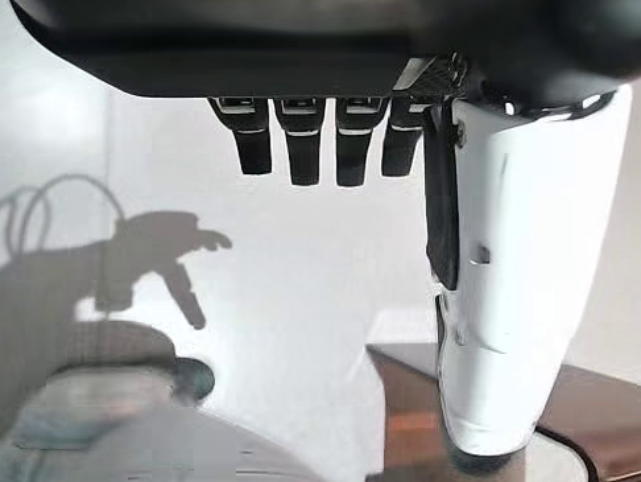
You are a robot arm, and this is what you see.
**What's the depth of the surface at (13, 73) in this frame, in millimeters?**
Roughly 472 millimeters

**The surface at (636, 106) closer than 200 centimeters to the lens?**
Yes

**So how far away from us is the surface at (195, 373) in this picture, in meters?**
Roughly 0.506 meters

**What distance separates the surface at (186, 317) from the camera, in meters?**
Roughly 0.511 meters

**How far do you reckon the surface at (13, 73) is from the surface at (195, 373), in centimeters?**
Roughly 39.0 centimeters

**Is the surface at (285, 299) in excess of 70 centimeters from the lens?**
No

